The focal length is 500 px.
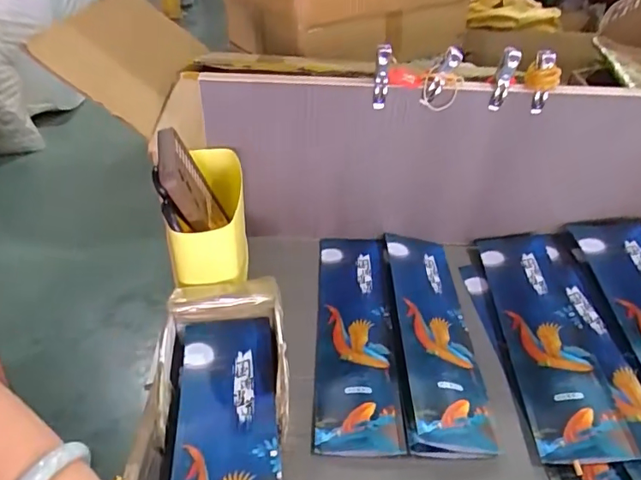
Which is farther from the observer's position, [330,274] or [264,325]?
[330,274]

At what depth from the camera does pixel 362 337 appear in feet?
1.619

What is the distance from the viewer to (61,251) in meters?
1.770

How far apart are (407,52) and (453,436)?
0.848 meters

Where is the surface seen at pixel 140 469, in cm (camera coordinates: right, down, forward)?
(-14.0, 17.8, 38.8)

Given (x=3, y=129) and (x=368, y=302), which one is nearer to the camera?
(x=368, y=302)

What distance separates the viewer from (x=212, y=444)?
1.226 feet

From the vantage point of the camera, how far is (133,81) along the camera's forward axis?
781 millimetres

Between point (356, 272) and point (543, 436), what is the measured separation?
0.811ft

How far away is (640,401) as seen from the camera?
0.423m

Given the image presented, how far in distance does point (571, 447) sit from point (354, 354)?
193 millimetres

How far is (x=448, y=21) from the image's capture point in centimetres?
102.9

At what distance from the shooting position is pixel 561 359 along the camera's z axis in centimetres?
46.2

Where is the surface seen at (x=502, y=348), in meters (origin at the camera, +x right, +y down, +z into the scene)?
(0.177, 0.106, 0.487)

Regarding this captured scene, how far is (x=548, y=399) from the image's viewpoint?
437 mm

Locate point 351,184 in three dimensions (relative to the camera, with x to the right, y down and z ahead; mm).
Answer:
(37, -65, 592)

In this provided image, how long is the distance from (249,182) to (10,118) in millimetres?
1940

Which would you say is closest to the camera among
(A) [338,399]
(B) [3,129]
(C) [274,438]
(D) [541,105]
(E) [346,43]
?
(C) [274,438]

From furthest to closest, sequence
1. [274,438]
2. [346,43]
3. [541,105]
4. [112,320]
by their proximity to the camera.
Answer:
1. [112,320]
2. [346,43]
3. [541,105]
4. [274,438]

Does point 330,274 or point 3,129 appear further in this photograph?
point 3,129

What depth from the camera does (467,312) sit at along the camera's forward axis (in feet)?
1.744

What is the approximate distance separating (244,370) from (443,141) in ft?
1.035

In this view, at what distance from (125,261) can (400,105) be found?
1.368 meters
